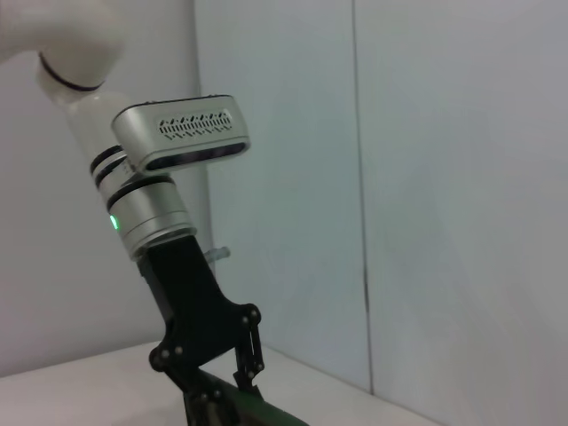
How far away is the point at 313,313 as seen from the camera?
724 millimetres

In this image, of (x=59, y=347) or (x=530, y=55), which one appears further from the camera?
(x=59, y=347)

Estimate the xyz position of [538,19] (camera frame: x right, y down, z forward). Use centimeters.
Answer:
(19.7, -15.5, 42.9)

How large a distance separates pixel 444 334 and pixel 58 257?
1.938ft

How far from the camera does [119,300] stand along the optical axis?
34.82 inches

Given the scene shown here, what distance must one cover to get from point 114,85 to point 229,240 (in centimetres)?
31.0

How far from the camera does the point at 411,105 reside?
545 mm

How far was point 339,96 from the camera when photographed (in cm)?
63.4

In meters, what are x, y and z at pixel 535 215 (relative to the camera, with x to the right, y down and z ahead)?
(0.204, 0.000, 0.450)

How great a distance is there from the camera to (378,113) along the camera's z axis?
58.5 cm

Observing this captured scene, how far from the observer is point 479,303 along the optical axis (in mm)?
504

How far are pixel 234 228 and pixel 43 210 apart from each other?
0.291 m

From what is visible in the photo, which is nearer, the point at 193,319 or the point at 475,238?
the point at 193,319

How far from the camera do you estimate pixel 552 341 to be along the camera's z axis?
45.0 cm

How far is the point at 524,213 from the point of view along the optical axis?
18.01 inches

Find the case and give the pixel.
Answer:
(265, 414)

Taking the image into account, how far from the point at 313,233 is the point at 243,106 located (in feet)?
0.801

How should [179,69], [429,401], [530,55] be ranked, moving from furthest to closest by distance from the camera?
[179,69]
[429,401]
[530,55]
